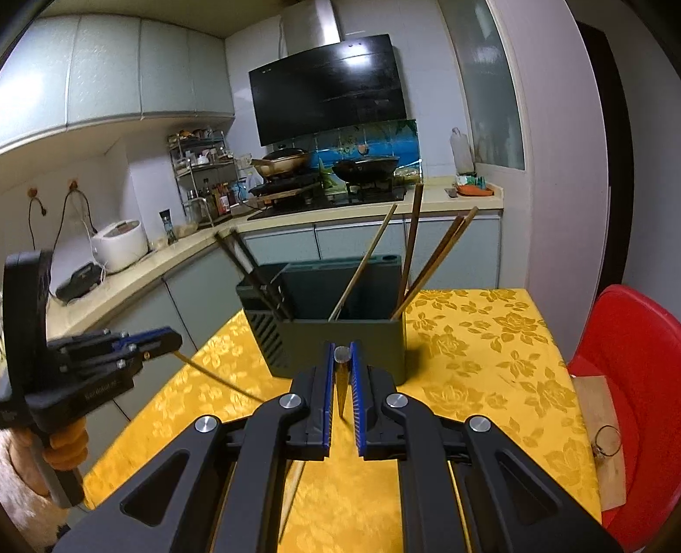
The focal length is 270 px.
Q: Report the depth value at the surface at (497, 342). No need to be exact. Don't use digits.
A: thirty-seven centimetres
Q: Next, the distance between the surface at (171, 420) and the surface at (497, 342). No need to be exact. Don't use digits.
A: fifty-four centimetres
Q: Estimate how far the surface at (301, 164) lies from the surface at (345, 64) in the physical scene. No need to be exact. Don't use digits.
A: sixty-three centimetres
